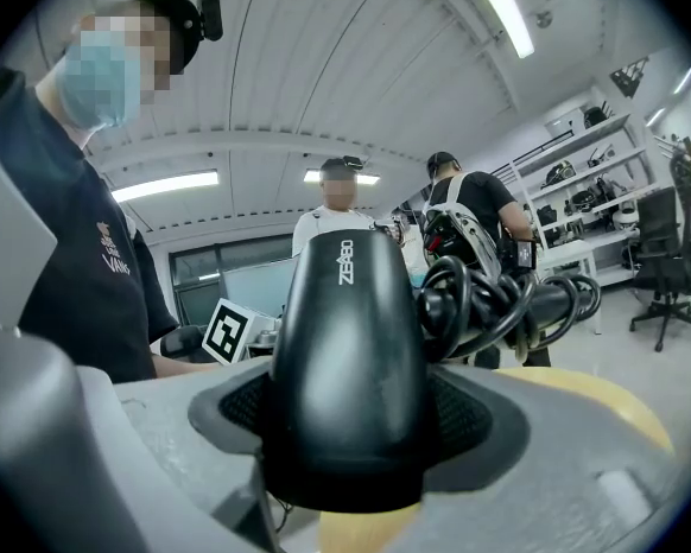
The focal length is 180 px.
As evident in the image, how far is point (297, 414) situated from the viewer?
68 millimetres

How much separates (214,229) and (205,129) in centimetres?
216.7

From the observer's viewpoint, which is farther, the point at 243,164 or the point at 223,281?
the point at 223,281

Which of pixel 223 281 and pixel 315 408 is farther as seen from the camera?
pixel 223 281

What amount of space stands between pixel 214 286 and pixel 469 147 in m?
5.485

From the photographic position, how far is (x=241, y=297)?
3204 mm

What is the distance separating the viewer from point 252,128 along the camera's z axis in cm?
144.8

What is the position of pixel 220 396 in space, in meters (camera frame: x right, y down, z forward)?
(-0.059, 0.057, 0.066)

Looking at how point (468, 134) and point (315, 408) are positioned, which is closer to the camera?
point (315, 408)

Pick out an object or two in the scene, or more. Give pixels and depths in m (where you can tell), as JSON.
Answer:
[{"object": "barrel", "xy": [350, 363], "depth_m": 0.075}, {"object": "coiled black cord", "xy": [500, 300]}]

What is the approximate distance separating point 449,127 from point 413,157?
81.4 cm

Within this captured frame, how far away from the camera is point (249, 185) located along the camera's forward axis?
2346 mm

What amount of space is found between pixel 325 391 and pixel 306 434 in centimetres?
2.3

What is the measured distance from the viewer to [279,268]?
3682 mm

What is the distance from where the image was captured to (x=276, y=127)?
5.064 ft

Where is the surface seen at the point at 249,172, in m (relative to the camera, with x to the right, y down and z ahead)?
(-1.313, -1.415, 2.087)

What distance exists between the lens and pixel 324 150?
191.3cm

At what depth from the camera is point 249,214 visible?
10.142ft
